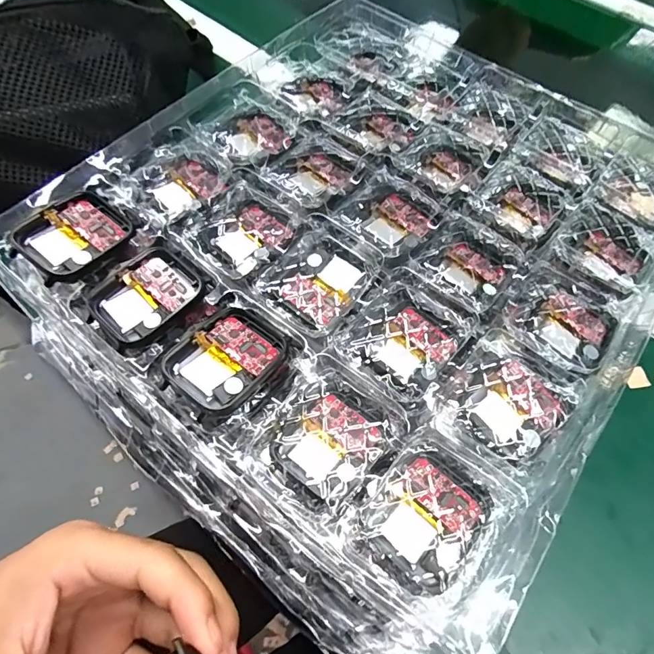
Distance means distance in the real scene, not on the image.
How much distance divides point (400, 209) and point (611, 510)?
21.7 cm

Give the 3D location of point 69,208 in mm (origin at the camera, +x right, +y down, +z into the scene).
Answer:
(-121, -56, 208)

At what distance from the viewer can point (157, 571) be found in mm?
164

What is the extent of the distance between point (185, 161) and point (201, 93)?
0.158 ft

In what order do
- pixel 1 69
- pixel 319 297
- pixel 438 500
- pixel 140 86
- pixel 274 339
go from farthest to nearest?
pixel 140 86 > pixel 1 69 > pixel 319 297 > pixel 274 339 > pixel 438 500

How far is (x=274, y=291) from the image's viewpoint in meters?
0.197

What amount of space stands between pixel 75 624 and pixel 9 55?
1.149 ft

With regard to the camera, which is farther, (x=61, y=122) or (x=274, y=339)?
(x=61, y=122)

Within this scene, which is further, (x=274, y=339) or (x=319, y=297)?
(x=319, y=297)

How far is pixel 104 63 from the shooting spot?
12.82 inches

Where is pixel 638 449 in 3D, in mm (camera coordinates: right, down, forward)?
(199, 78, 251)

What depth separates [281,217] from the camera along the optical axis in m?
0.223

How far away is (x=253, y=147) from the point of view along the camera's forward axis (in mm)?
247

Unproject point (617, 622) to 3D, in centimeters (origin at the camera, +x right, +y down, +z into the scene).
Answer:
(15.7, 15.9, 20.8)

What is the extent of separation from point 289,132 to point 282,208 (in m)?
0.058

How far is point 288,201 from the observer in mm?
225

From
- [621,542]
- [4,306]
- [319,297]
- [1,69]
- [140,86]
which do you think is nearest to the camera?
[319,297]

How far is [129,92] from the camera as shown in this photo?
337mm

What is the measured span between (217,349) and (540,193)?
187 mm

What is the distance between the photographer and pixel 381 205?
0.228 m

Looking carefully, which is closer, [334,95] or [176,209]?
[176,209]

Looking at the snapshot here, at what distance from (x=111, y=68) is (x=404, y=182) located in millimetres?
248

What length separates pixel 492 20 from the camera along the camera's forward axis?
1.092m
